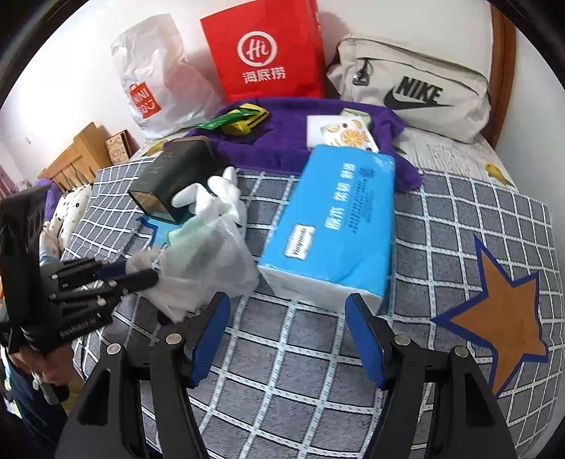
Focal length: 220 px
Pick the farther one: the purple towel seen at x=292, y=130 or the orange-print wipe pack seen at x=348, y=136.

Of the purple towel seen at x=292, y=130 and the orange-print wipe pack seen at x=348, y=136, the one with the larger depth is the purple towel.

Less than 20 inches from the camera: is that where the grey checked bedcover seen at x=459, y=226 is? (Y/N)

Y

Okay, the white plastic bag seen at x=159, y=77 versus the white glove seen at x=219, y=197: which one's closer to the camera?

From the camera's viewpoint, the closer of the white plastic bag seen at x=159, y=77 and the white glove seen at x=219, y=197 is the white glove.

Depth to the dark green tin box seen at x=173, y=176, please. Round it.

The range from the camera to the dark green tin box seen at x=173, y=176 is 9 inches.

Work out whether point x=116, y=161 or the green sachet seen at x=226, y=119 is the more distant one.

Measured from the camera, the farther of point x=116, y=161 and the green sachet seen at x=226, y=119 is point x=116, y=161.

